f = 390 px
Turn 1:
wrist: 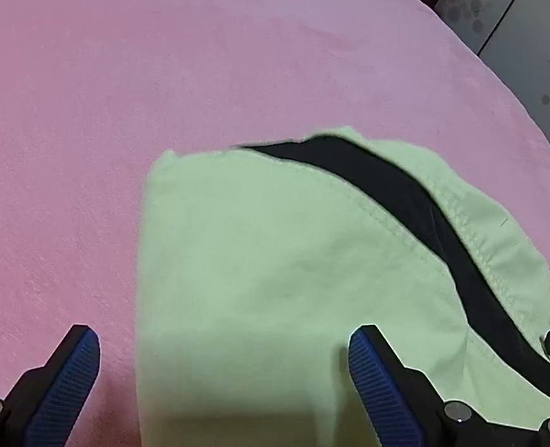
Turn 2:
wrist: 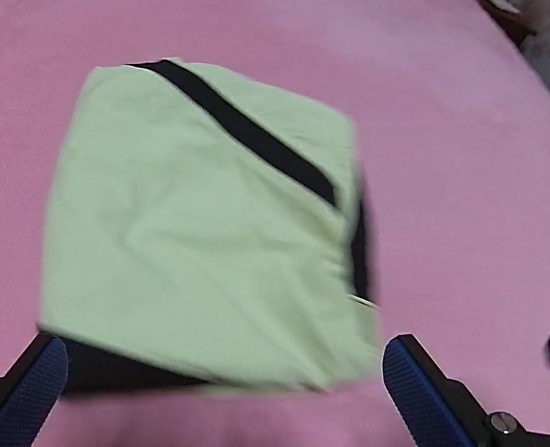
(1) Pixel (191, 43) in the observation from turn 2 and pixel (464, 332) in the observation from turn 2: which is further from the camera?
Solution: For pixel (191, 43) in the observation from turn 2 versus pixel (464, 332) in the observation from turn 2, the deeper object is pixel (191, 43) in the observation from turn 2.
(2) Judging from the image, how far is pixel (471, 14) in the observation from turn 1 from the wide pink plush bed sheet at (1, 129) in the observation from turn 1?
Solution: distance from pixel (471, 14) in the observation from turn 1 to the wide pink plush bed sheet at (1, 129) in the observation from turn 1 is roughly 1739 millimetres
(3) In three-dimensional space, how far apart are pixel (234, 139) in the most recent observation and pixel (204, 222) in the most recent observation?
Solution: The segment joining pixel (234, 139) in the most recent observation and pixel (204, 222) in the most recent observation has a length of 90 millimetres.
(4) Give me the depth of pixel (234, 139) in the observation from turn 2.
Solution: The range from the camera to pixel (234, 139) in the observation from turn 2 is 355 millimetres.
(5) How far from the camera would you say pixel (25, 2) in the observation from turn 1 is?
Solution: Pixel (25, 2) in the observation from turn 1 appears at a camera distance of 303 millimetres.
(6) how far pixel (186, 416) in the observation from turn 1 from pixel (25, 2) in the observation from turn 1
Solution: A string stretched from pixel (186, 416) in the observation from turn 1 to pixel (25, 2) in the observation from turn 1 would measure 422 millimetres.
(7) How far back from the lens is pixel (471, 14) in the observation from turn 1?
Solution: Seen from the camera, pixel (471, 14) in the observation from turn 1 lies at a depth of 1339 millimetres.
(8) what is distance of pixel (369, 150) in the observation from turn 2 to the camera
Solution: Pixel (369, 150) in the observation from turn 2 is at a depth of 482 millimetres.
